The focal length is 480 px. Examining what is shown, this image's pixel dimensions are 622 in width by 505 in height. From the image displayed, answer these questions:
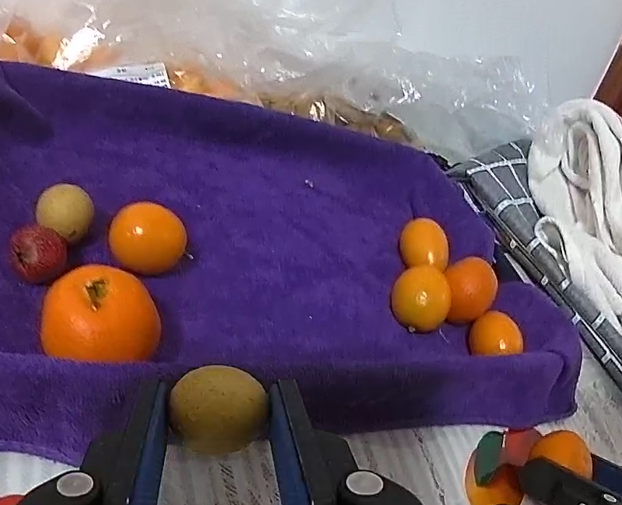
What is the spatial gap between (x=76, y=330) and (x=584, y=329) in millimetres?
372

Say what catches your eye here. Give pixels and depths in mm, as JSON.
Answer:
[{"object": "similar fruit", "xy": [64, 210], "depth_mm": 180}, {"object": "purple towel", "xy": [271, 200], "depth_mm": 291}, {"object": "small brownish-green fruit", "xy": [216, 408], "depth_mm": 108}]

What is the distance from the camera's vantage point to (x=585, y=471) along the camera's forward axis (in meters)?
0.186

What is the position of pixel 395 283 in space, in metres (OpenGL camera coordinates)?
(0.046, -0.016, -0.254)

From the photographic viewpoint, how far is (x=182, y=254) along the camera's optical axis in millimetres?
201

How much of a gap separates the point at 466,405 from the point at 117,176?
218mm

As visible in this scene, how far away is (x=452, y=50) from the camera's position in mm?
481

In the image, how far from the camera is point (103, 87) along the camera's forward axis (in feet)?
0.846

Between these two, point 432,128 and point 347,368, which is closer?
point 347,368

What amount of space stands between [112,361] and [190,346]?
52 mm

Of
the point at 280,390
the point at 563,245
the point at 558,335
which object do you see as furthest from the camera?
the point at 563,245

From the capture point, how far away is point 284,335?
212 millimetres

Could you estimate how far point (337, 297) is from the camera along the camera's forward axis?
0.814 feet

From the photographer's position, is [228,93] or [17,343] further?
[228,93]

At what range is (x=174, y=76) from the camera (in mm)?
306

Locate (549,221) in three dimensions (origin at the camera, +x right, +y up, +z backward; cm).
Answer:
(20.7, 2.7, -37.4)

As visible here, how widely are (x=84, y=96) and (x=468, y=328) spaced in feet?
0.881

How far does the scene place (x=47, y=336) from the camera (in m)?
0.133
